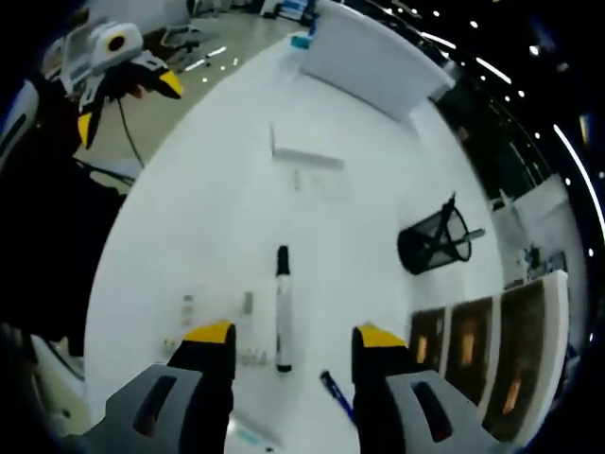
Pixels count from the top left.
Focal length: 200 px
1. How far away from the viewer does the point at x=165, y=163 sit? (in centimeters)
It's 20.4 cm away.
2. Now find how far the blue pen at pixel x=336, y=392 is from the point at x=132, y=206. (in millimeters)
Looks like 312 mm.
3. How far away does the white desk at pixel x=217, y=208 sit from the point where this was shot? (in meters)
About 0.208 m from the camera.
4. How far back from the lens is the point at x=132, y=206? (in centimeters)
17.2 cm, roughly.
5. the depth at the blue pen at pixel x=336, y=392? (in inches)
Approximately 6.7 in.
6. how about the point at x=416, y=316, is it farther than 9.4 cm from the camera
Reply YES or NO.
YES
